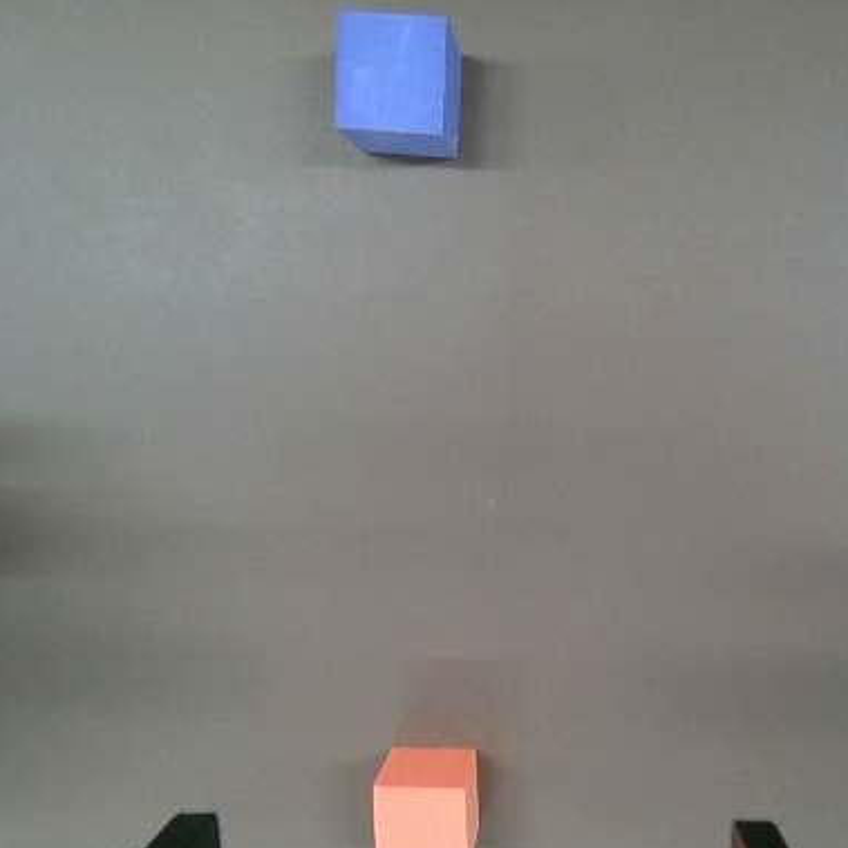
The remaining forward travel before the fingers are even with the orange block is 0.38m.
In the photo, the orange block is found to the left of the gripper.
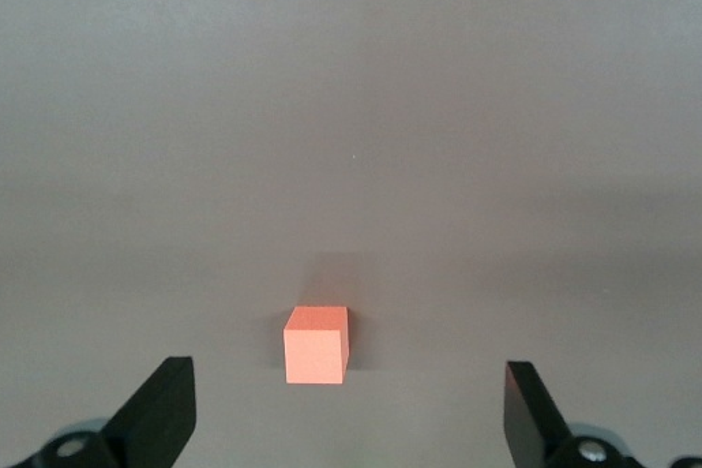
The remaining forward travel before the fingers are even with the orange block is 0.38m.
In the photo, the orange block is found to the left of the gripper.
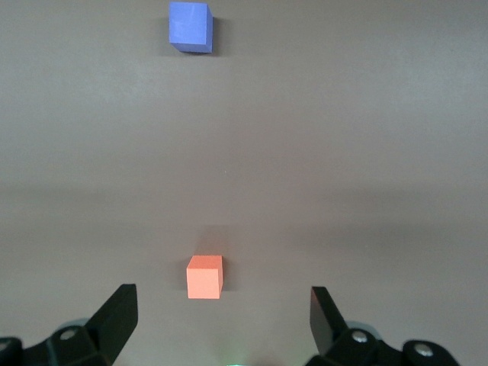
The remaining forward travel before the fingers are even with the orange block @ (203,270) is 0.38m.
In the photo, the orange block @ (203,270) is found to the left of the gripper.
